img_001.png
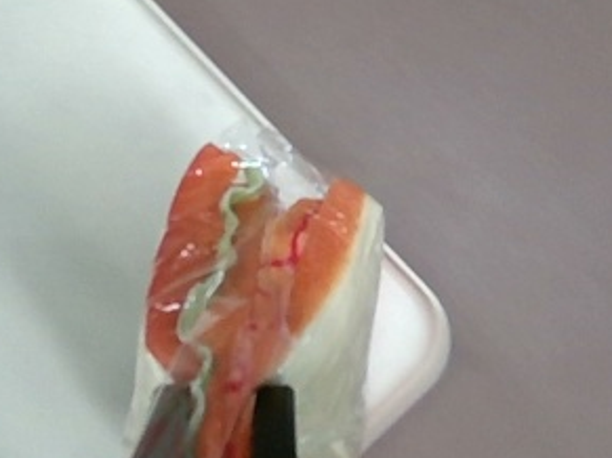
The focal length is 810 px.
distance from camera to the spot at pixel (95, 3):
41 centimeters.
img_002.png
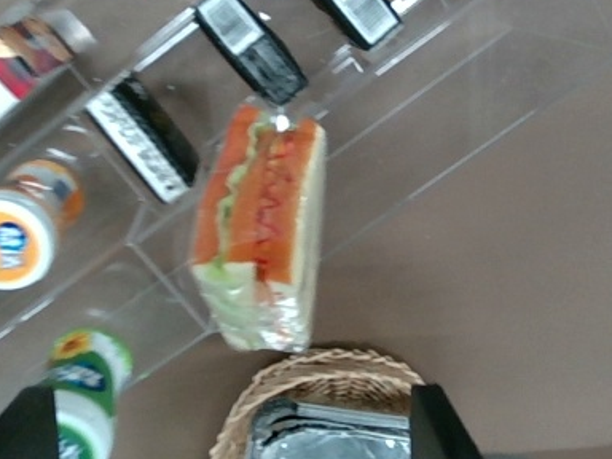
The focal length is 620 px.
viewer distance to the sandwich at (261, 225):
27 centimeters.
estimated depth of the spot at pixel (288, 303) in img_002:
28 centimeters.
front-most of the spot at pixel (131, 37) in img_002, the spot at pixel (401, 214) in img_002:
The spot at pixel (131, 37) in img_002.
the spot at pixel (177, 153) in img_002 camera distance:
36 centimeters.
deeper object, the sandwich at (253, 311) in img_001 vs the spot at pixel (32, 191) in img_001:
The spot at pixel (32, 191) in img_001.
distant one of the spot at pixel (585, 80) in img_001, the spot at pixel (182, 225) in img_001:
The spot at pixel (585, 80) in img_001.
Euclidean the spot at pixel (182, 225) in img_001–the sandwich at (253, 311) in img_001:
3 centimeters.
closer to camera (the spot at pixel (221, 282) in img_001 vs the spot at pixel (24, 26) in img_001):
The spot at pixel (221, 282) in img_001.
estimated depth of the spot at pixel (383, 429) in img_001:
43 centimeters.
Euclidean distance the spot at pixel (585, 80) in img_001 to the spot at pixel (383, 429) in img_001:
21 centimeters.
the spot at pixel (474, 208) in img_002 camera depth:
53 centimeters.
